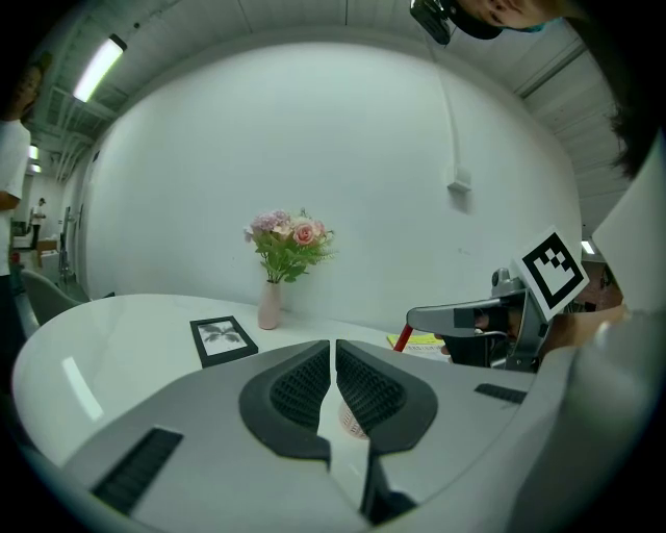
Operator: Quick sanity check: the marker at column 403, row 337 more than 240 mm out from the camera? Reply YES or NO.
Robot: NO
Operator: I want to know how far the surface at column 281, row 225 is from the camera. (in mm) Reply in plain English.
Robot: 357 mm, roughly.
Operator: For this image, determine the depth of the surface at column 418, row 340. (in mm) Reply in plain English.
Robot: Somewhere near 429 mm.
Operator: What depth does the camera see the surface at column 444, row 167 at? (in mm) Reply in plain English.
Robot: About 485 mm from the camera.
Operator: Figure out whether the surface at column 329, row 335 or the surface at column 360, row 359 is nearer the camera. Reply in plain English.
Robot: It's the surface at column 360, row 359.
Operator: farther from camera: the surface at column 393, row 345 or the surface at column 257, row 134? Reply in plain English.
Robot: The surface at column 257, row 134 lies farther out.
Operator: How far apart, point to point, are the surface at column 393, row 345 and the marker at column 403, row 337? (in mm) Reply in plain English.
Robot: ~285 mm
